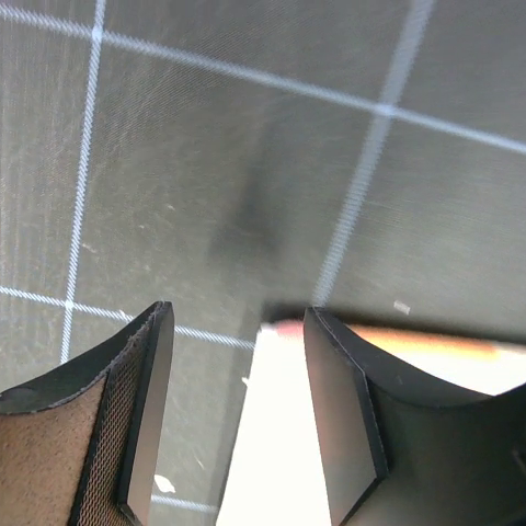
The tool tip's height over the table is 0.03 m.
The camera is 0.16 m above the table.
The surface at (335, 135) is 0.00 m above the table.
